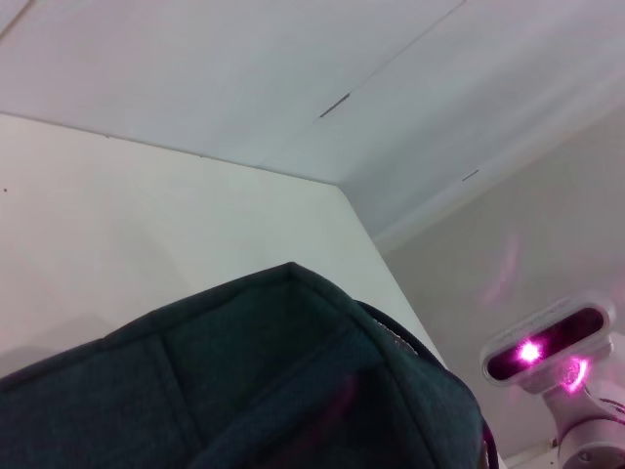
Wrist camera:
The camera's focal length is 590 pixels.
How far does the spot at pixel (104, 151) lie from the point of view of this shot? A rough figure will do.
roughly 496 millimeters
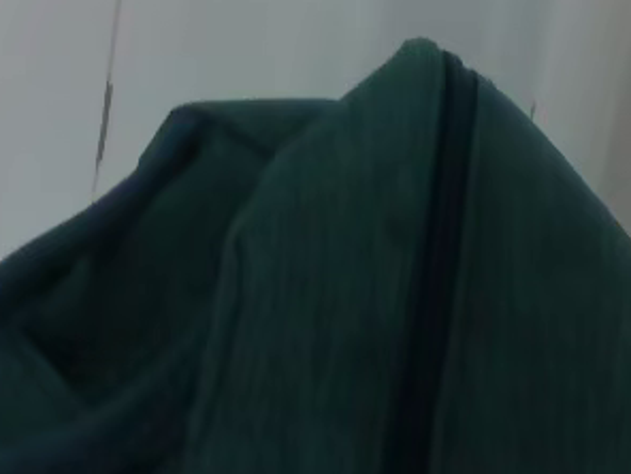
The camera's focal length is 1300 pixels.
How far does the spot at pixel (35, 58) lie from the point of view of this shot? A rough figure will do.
roughly 638 millimeters
